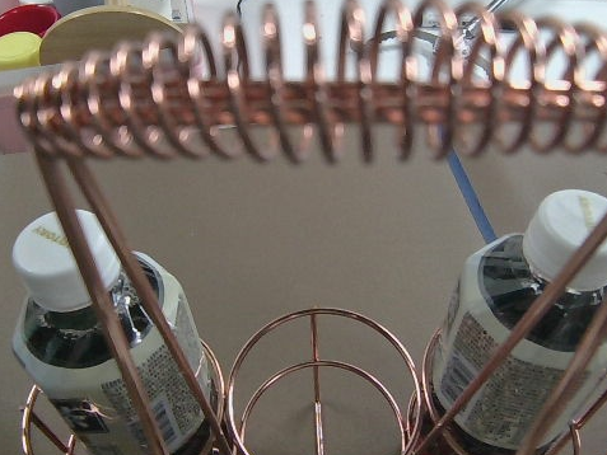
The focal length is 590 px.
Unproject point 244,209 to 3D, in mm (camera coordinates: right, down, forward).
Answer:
(-47, -15, 480)

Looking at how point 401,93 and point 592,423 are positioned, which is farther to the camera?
point 592,423

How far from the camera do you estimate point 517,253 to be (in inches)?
8.55

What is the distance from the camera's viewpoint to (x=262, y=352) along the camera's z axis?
0.401m

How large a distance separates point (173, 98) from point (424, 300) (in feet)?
1.205

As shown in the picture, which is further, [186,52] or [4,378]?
[4,378]

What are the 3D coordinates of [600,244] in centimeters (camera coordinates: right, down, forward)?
(5.6, 0.3, 11.1)

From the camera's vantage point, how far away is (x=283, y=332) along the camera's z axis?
410 millimetres

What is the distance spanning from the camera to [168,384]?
22.5 cm

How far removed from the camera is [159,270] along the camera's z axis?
9.06 inches

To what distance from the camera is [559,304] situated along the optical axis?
202mm

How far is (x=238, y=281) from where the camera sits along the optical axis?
436mm

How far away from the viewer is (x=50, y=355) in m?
0.204

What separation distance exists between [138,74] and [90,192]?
1.05 inches

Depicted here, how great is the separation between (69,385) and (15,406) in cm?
21.3

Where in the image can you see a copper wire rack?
(364, 90)

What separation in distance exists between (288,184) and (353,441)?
0.709 ft

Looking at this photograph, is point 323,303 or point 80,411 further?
point 323,303
